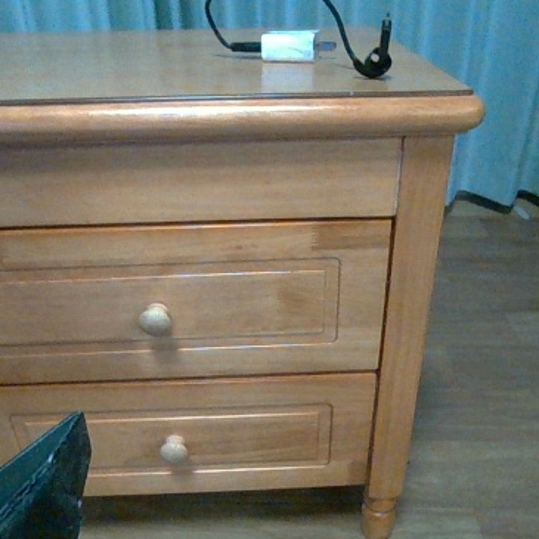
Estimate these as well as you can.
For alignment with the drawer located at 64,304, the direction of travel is left.
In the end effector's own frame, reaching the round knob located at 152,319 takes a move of 4.2 inches to the left, 7.3 inches down and 12.8 inches forward.
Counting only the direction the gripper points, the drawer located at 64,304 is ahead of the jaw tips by 13.4 inches.
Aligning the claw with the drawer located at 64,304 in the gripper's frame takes 7.2 inches to the left and 7.0 inches down.
